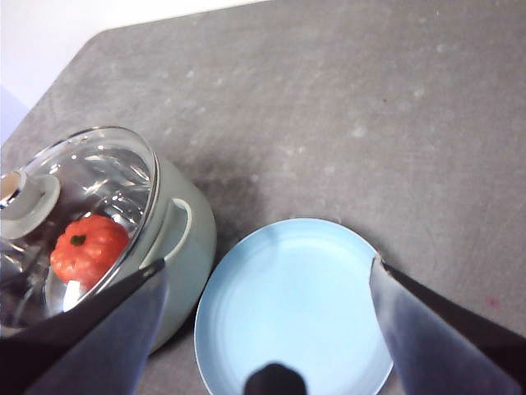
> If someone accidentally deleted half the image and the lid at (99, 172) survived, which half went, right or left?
Right.
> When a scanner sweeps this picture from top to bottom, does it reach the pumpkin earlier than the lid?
No.
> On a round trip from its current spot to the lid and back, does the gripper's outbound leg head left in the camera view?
Yes.
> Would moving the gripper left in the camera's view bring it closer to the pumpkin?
Yes.
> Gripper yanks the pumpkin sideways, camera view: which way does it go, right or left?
Right.
